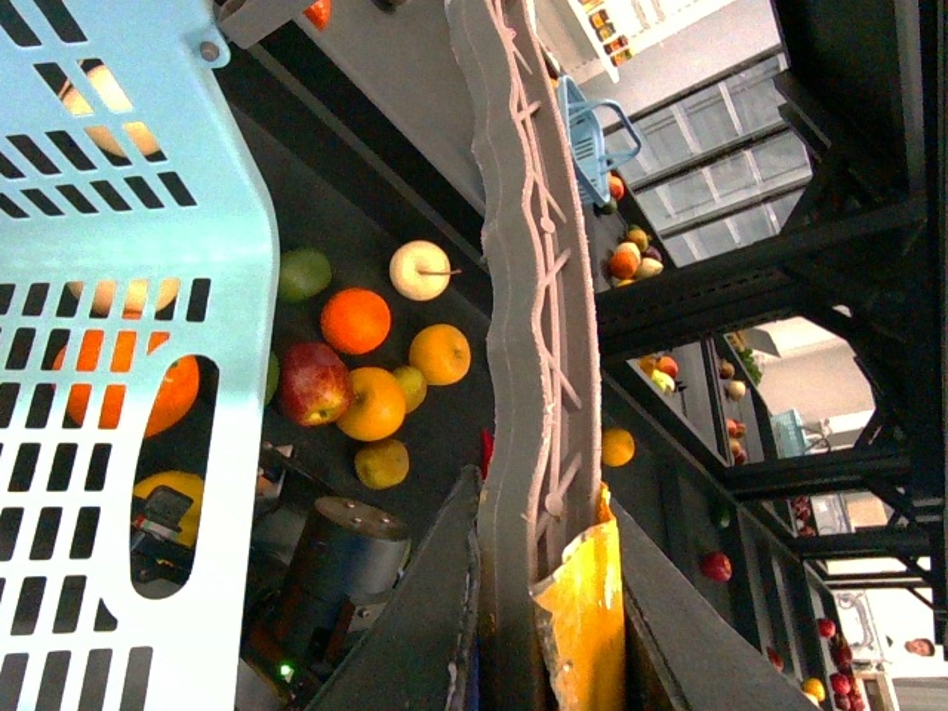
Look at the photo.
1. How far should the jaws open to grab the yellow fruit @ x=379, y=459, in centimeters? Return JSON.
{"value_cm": 6.1}
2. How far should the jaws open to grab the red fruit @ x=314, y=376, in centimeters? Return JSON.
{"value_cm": 6.9}
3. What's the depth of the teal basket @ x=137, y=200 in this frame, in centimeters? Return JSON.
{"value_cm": 25.2}
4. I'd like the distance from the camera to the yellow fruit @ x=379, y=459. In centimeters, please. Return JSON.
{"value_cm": 66.4}
